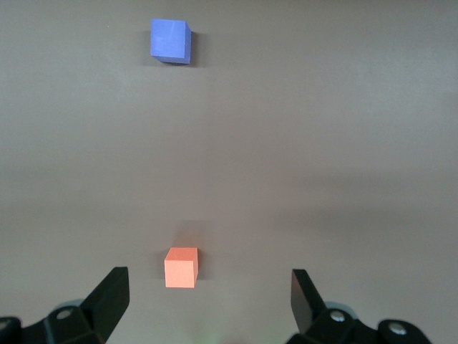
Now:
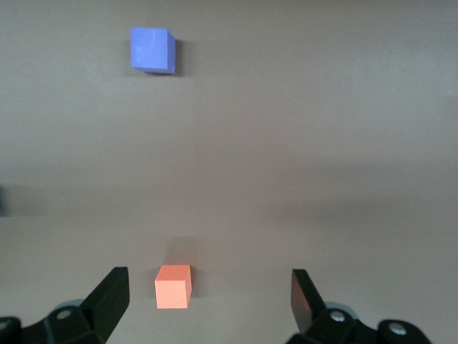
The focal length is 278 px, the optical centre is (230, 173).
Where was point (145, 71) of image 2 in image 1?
[162, 60]
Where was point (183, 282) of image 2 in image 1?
[191, 262]
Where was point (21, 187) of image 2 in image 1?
[41, 168]
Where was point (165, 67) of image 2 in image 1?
[182, 57]
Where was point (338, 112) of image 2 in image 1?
[342, 105]
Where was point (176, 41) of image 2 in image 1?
[192, 34]
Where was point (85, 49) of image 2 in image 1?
[106, 39]
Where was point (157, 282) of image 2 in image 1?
[166, 261]
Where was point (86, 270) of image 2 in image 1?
[98, 250]
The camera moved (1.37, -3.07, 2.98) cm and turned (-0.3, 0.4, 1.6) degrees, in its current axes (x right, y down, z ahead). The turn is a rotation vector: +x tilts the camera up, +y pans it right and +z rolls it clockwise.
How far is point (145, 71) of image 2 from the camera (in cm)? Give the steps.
Match in image 1: (162, 60)
Lens distortion: small
With the camera's turn undone = (162, 60) rotated by (0.3, -0.4, -1.6) degrees = (157, 60)
Disparity in x = 157 - 145 = 12 px
Pixels from centre = 157 - 230 = -73 px
Depth = (focal length * move right - pixels from centre * move ahead) / disparity = (278 * 1.37 - (-73) * 2.98) / 12 = (380.86 - (-217.54)) / 12 = 598.4 / 12 = 49.9 cm
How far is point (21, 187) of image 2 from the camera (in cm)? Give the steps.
Match in image 1: (41, 168)
Lens distortion: small
With the camera's turn undone = (41, 168) rotated by (0.3, -0.4, -1.6) degrees = (38, 172)
Disparity in x = 38 - 21 = 17 px
Pixels from centre = 38 - 230 = -192 px
Depth = (focal length * move right - pixels from centre * move ahead) / disparity = (278 * 1.37 - (-192) * 2.98) / 17 = (380.86 - (-572.16)) / 17 = 953.02 / 17 = 56.1 cm
